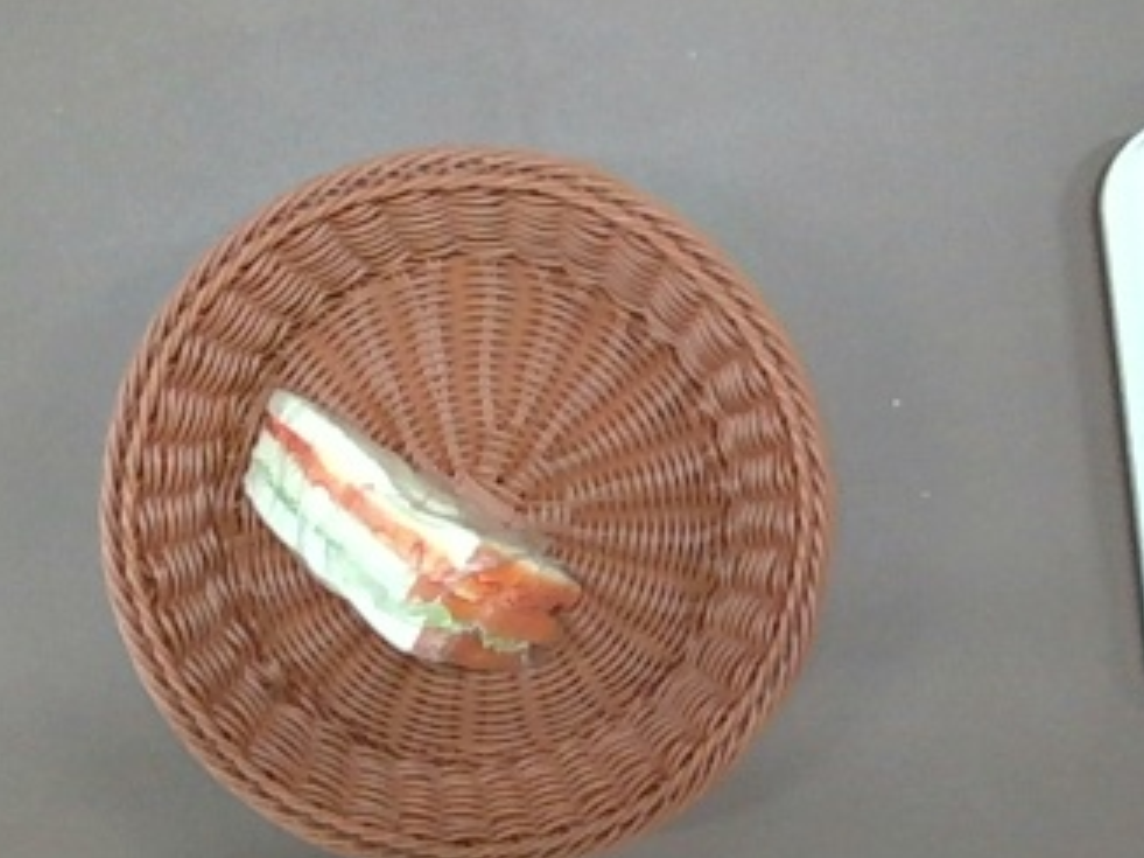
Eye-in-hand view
A gripper closing on the sandwich at (404, 530) needs an opening of about 0.06 m.
The camera is separated from the basket at (208, 667) by 0.57 m.
The real width of the basket at (208, 667) is roughly 0.29 m.
